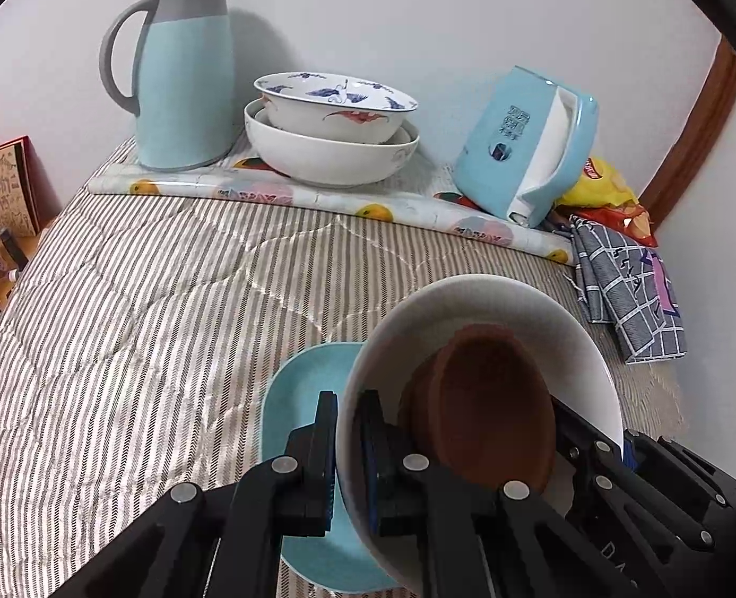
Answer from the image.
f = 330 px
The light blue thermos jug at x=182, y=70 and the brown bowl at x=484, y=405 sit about 14.7 inches from each other.
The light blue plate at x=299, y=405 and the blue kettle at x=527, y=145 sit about 14.0 inches from each other.
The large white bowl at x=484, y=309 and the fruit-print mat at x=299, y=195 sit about 9.2 inches from each other.
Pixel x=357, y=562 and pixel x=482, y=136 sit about 17.1 inches from each other.
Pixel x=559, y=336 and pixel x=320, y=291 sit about 7.3 inches from each other.
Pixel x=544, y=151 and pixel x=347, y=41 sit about 11.0 inches from each other.
